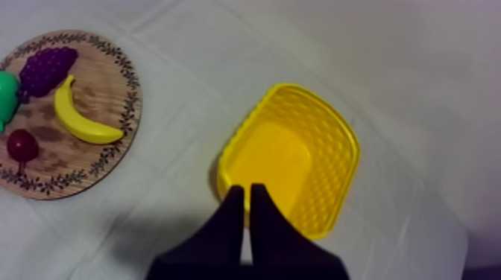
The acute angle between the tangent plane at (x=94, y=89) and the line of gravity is 87°.
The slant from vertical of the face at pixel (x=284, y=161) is 89°.
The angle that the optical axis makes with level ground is 60°.
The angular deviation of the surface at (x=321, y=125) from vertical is 7°.
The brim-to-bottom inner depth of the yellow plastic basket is 103 millimetres.
